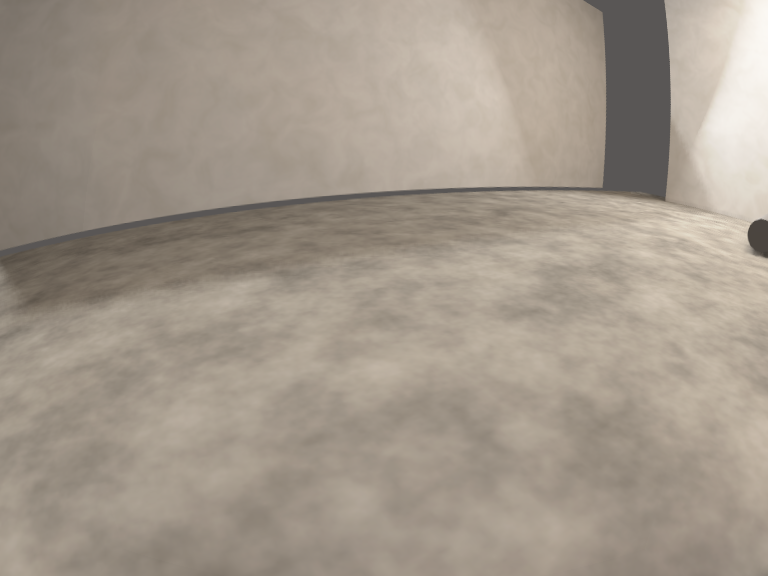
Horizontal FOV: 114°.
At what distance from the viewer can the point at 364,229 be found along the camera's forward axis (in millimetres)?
2293

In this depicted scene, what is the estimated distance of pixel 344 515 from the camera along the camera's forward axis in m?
0.476

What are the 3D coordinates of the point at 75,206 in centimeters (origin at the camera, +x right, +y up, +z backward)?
(-291.5, 77.0, -277.3)

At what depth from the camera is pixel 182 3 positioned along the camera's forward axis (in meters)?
2.633

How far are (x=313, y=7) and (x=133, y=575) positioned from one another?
14.555 feet

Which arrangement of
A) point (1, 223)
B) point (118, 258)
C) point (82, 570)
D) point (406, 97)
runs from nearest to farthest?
1. point (82, 570)
2. point (118, 258)
3. point (1, 223)
4. point (406, 97)

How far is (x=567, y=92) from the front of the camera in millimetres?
5338

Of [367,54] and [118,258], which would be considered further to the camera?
[367,54]

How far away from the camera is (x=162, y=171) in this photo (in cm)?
312.7

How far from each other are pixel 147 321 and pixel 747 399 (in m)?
1.693

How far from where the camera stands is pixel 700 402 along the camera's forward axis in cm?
63.0

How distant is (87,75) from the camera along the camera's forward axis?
2.437 m

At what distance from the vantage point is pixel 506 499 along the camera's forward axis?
49.0 cm

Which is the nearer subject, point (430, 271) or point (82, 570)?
point (82, 570)

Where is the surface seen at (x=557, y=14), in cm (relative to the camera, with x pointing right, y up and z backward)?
(284.8, 449.0, -477.1)

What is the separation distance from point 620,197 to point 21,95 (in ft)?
24.512

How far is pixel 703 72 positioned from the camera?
12.876 feet

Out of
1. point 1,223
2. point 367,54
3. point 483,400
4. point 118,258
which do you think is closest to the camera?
point 483,400

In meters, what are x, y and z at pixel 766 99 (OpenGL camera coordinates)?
(5.589, 2.754, -3.130)

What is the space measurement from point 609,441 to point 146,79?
4.068 metres

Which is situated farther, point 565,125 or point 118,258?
point 565,125

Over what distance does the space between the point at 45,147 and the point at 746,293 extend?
5.156 metres

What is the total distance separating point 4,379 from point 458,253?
5.972 feet
